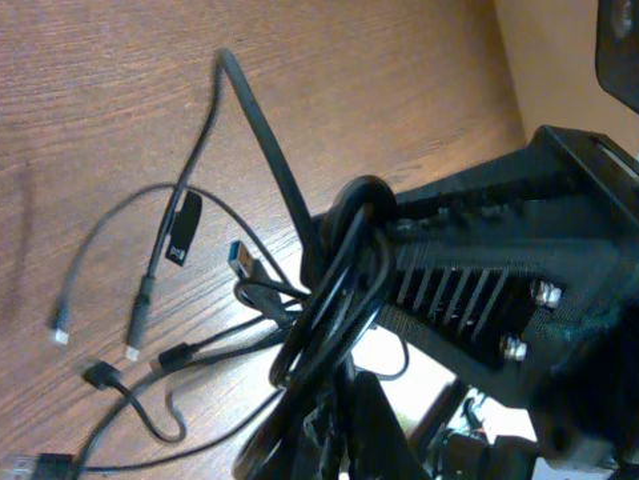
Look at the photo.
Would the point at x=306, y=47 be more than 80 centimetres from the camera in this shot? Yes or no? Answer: No.
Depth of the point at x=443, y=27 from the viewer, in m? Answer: It's roughly 0.651 metres from the lens.
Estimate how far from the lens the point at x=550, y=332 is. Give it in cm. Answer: Its depth is about 10.6 centimetres.
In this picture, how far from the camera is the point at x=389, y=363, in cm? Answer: Looks like 54.1 centimetres.
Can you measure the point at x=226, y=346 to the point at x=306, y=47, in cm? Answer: Somewhere around 32.0 centimetres.
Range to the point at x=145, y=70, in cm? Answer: That's 35.9 centimetres.
